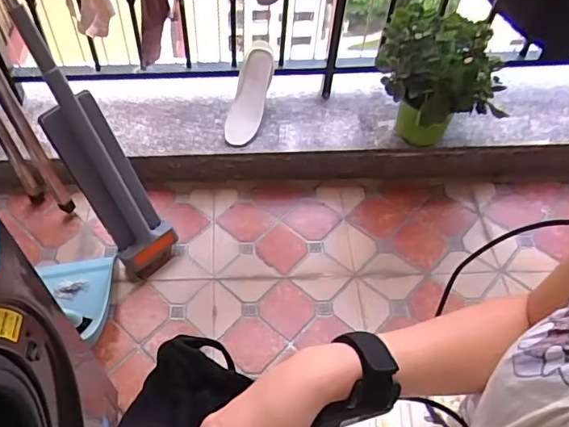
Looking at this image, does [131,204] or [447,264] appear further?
[447,264]

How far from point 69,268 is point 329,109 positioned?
729 millimetres

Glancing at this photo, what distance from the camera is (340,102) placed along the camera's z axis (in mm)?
1326

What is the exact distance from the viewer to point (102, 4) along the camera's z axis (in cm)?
107.6

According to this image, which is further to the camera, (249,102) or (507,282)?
(249,102)

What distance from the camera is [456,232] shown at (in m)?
1.216

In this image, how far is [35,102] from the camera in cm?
125.0

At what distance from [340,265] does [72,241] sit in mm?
598

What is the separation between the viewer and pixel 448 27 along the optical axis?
1156 millimetres

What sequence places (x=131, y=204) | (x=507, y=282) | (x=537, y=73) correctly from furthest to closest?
(x=537, y=73)
(x=507, y=282)
(x=131, y=204)

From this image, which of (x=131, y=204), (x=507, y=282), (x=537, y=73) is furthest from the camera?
(x=537, y=73)

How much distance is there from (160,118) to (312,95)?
38.6 centimetres

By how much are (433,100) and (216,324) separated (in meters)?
0.626

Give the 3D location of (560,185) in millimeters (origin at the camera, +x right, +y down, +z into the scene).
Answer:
(648, -66, 1341)

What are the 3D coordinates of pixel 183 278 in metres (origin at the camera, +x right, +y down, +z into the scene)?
(-0.216, 0.137, 1.073)

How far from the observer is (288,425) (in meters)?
0.351

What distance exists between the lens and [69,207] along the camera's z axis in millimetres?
1141

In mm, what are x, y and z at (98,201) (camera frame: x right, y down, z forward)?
(-373, -24, 992)

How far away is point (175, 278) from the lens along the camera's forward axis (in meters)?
1.071

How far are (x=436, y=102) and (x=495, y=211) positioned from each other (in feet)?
1.068

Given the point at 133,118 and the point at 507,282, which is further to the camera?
the point at 133,118

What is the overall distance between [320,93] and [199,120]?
1.020 feet

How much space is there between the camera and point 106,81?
1.216m
